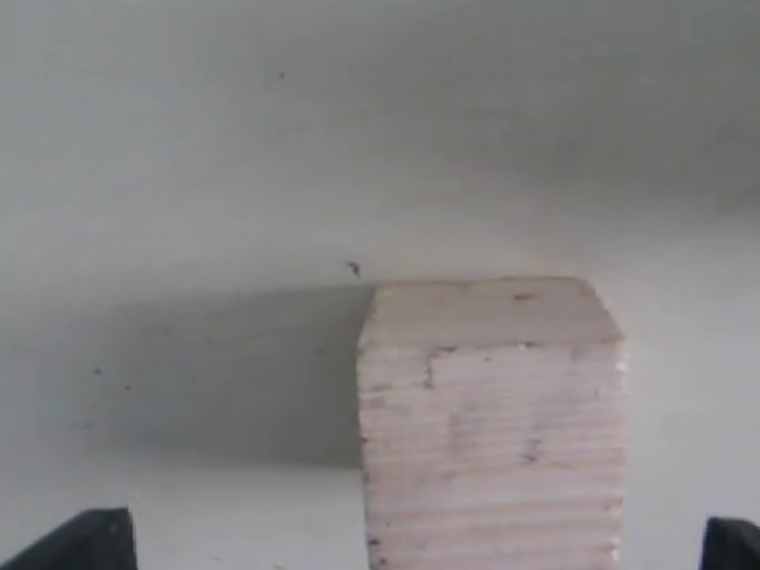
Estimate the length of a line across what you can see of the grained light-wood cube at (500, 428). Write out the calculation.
Actual span: about 4.8 cm
Endpoints: (362, 431), (625, 426)
Span in pixels = sqrt((625 - 362)^2 + (431 - 426)^2) = 263 px
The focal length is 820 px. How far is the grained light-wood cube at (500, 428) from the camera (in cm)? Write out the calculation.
Depth = focal length * actual span / span in pixels = 820 * 4.8 / 263 = 15.0 cm
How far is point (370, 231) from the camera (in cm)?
19.1
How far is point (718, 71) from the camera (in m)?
0.177
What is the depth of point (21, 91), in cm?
18.4
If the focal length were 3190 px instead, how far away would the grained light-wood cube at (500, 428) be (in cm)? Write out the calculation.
Depth = focal length * actual span / span in pixels = 3190 * 4.8 / 263 = 58.2 cm
